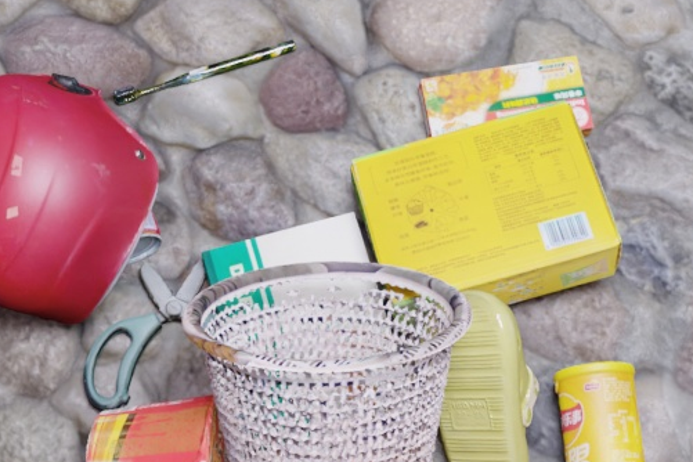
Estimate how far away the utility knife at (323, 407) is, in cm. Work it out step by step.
Edge pixels: (233, 403), (438, 411)
Physical span across the view ≈ 18.7 cm
Span in the image = sqrt((438 - 233)^2 + (411 - 403)^2) = 205 px
Focal length ≈ 1270 px
Depth = focal length * physical span / span in the image = 1270 * 18.7 / 205 = 115.8 cm
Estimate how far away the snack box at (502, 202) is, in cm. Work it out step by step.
Edge pixels: (370, 250), (601, 185)
Physical span across the view ≈ 21.8 cm
Span in the image = sqrt((601 - 370)^2 + (250 - 185)^2) = 240 px
Depth = focal length * physical span / span in the image = 1270 * 21.8 / 240 = 115.4 cm
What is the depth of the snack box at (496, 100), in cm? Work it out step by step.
Edge pixels: (425, 117), (586, 92)
Physical span across the view ≈ 15.8 cm
Span in the image = sqrt((586 - 425)^2 + (117 - 92)^2) = 163 px
Depth = focal length * physical span / span in the image = 1270 * 15.8 / 163 = 123.1 cm
